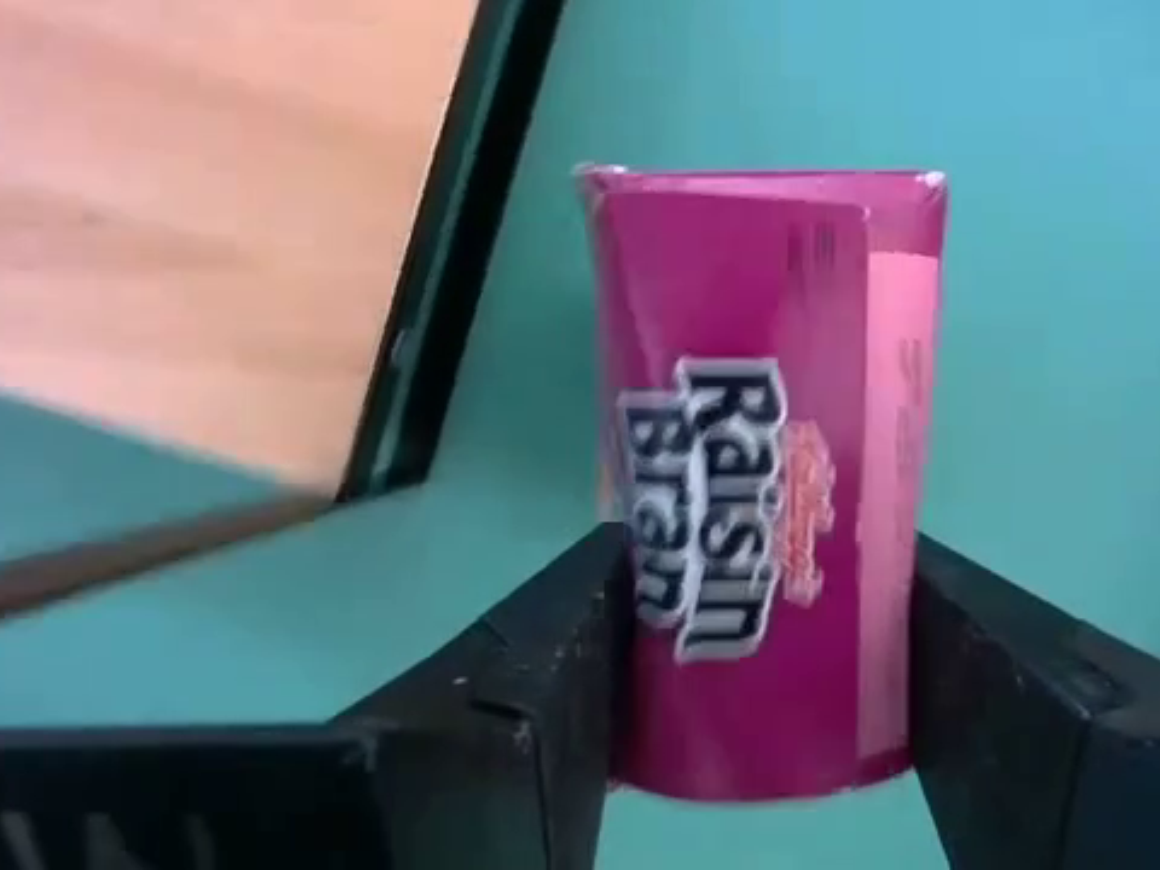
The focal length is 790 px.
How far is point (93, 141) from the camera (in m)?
0.163
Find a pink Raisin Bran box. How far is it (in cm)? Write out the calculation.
Pixel: (767, 267)
Edge pixels: (753, 799), (763, 175)
Size in pixels = √((763 - 753)² + (799 - 175)²) = 624 px
Actual size ≈ 6.5 cm
Depth = focal length · actual size / size in pixels = 790 · 6.5 / 624 = 8.2 cm
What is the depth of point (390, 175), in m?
0.161
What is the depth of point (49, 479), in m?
0.215
